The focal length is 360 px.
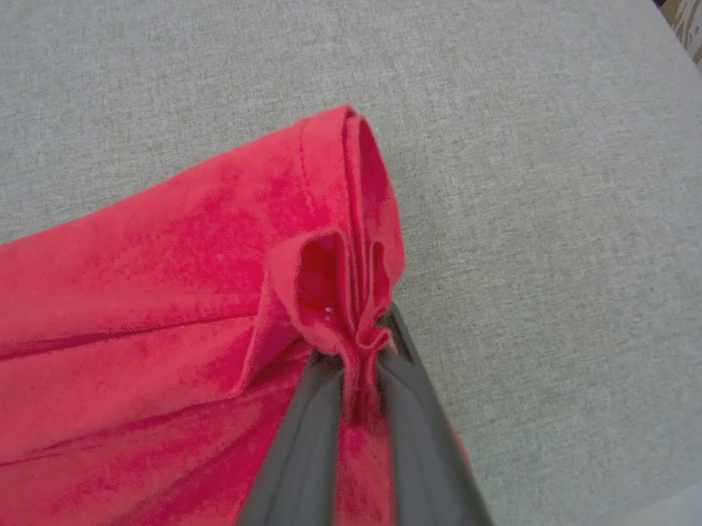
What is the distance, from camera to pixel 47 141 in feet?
0.524

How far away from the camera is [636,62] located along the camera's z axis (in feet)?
0.562

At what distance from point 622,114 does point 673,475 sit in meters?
0.160

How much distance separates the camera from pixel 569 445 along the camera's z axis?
13.7 cm

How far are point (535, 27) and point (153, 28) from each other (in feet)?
0.629

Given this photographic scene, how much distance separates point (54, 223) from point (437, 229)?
159 mm

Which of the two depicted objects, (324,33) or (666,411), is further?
(324,33)

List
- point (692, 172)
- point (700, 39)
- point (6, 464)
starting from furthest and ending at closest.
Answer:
point (700, 39) > point (692, 172) > point (6, 464)

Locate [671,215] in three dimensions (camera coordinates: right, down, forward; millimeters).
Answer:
(142, -21, 150)

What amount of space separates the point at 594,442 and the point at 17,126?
28.4 cm

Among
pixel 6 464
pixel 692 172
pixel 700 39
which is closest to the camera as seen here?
pixel 6 464

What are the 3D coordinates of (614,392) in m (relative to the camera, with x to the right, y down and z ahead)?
(0.107, 0.053, 0.140)

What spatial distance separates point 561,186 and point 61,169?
218mm

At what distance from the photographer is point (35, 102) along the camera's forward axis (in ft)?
0.545

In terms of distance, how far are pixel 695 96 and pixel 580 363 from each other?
0.148 metres

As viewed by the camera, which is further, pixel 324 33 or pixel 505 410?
pixel 324 33

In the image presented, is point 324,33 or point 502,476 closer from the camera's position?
point 502,476

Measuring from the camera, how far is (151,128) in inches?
6.28

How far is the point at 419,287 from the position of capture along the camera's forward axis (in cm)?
14.5

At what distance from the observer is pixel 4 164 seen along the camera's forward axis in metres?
0.158

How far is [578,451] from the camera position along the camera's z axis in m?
0.137

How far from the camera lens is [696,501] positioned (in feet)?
0.441

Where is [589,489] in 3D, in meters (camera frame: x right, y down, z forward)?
(0.094, 0.090, 0.135)
